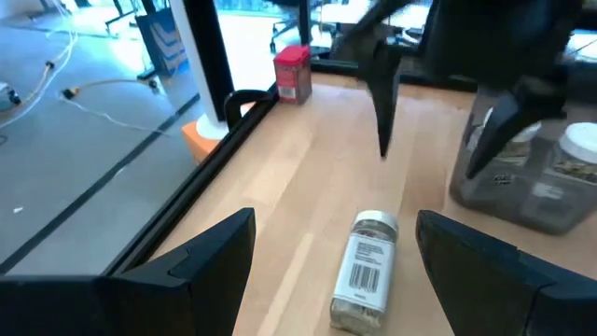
**Would pushing the silvery-white lid at 374,215 to the right, as seen from the camera, move it toward the white lid at 579,138?**
yes

**If the gripper visits the silvery-white lid at 374,215 and then comes home, is the homeward part of the trip rightward as seen from the wrist camera?**
no

**Would the left arm have the shorter reach to the white lid at 579,138, if arms stood at the photo's left and right edges?**
no

